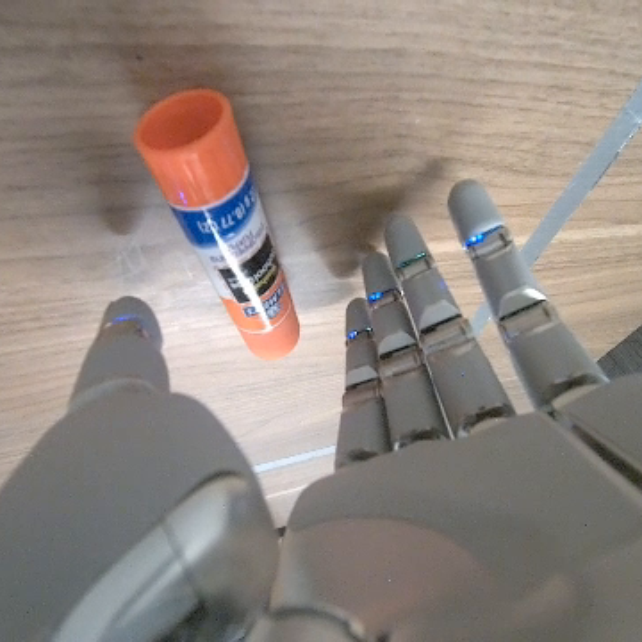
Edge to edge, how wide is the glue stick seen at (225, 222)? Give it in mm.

Around 26 mm.

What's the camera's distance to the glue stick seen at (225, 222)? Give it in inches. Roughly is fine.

Around 5 in.

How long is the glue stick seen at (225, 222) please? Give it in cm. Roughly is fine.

Around 10 cm.

